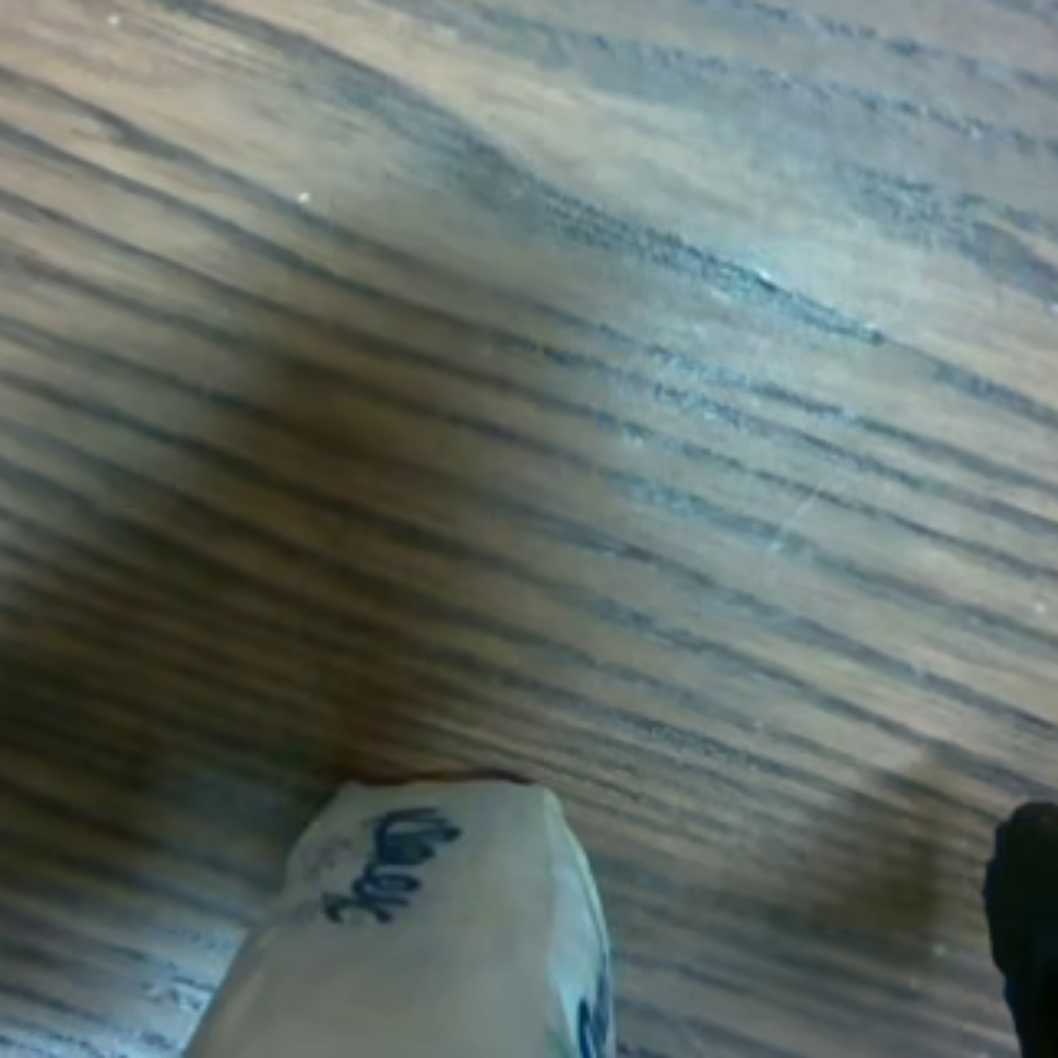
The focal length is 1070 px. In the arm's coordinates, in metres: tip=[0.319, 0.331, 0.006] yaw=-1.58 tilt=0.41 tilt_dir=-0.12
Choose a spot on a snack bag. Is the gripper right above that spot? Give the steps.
Snack bag: at (430, 941)
Going straight down, the gripper lands at: (480, 853)
Offset right in the image ≈ -0.004 m
Offset up in the image ≈ -0.001 m
Image right, in the arm's axes = (cos(yaw), sin(yaw)) = (cos(-1.58), sin(-1.58)) = (-0.009, -1.000)
Image up, in the arm's axes = (-sin(yaw), cos(yaw)) = (1.000, -0.009)
Move = offset right × image right + offset up × image up = -0.004 × (-0.009, -1.000) + (-0.001) × (1.000, -0.009) = (-0.001, 0.004) m
Goal = tip + move = (0.319, 0.331) + (-0.001, 0.004) = (0.318, 0.335) m
Distance to move = √((-0.001)² + 0.004²) = 0.004 m
Lined up (within 0.02 m)? 0.004 < 0.02, so yes
